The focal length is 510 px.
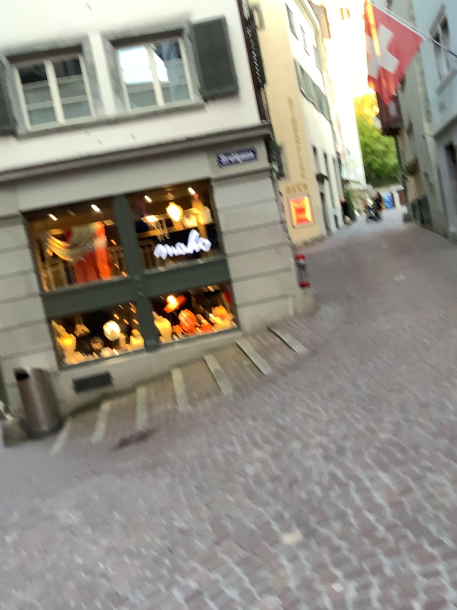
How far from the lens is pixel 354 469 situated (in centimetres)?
341

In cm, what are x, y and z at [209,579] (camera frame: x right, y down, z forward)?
(-9, 146, 266)

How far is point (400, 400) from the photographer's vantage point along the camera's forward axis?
4453 mm

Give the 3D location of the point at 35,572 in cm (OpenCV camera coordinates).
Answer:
(-128, 183, 342)

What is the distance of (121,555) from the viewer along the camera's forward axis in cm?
325

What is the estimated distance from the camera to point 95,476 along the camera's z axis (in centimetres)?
497

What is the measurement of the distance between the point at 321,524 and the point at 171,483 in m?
1.73

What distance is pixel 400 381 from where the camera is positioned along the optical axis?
4.93 metres

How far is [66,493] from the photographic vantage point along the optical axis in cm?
474

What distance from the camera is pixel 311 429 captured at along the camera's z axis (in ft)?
14.6

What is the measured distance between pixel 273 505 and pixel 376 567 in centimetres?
101

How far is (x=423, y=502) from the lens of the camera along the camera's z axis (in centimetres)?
275

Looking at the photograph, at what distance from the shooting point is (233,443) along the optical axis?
188 inches

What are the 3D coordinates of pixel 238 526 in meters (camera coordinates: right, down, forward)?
(0.07, 1.40, 3.13)
